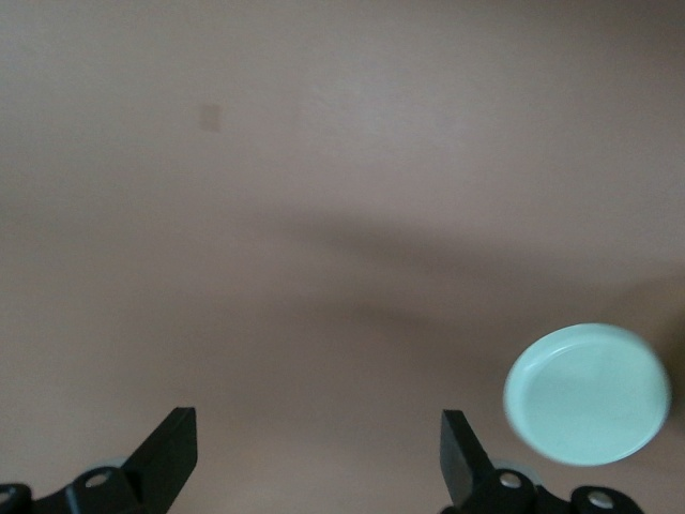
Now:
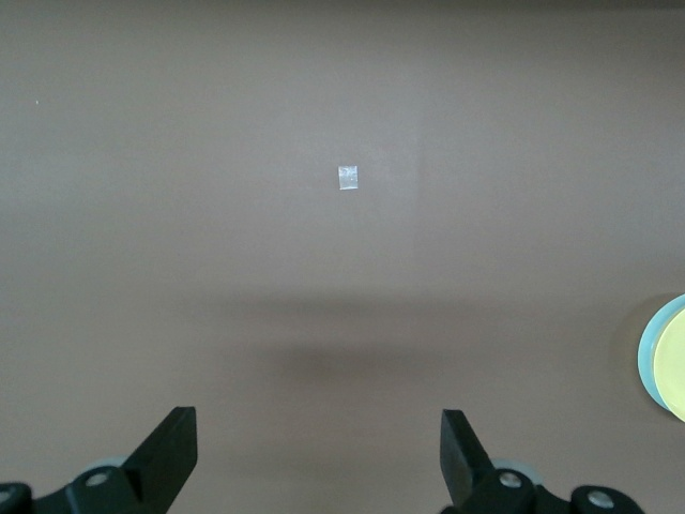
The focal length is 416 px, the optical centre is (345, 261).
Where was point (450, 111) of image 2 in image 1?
[332, 58]
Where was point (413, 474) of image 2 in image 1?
[246, 447]
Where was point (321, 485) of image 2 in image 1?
hidden
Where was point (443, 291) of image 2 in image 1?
[298, 268]
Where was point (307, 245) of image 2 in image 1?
[156, 189]
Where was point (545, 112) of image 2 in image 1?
[448, 79]
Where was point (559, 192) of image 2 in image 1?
[447, 180]
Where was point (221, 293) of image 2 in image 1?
[64, 225]
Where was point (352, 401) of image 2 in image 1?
[191, 362]
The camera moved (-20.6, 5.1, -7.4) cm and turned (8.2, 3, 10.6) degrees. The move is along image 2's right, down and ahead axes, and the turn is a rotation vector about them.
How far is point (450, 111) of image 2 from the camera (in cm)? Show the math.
Same point in image 1: (332, 58)
Lens distortion: small
Corrected for the turn = (332, 58) rotated by (-8.2, -3, -10.6) degrees = (282, 134)
Parallax in x = 282 - 450 = -168 px
Pixels from centre = 282 - 345 = -63 px
Depth = (focal length × move right - pixels from centre × move ahead) / parallax = (416 × (-20.6) - (-63) × (-7.4)) / (-168) = (-8569.6 - 466.2) / (-168) = -9035.8 / (-168) = 53.8 cm
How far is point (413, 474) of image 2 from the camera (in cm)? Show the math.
Same point in image 1: (246, 447)
Lens distortion: small
Corrected for the turn = (246, 447) rotated by (-8.2, -3, -10.6) degrees = (259, 546)
Parallax in x = 259 - 413 = -154 px
Pixels from centre = 259 - 345 = -86 px
Depth = (focal length × move right - pixels from centre × move ahead) / parallax = (416 × (-20.6) - (-86) × (-7.4)) / (-154) = (-8569.6 - 636.4) / (-154) = -9206 / (-154) = 59.8 cm
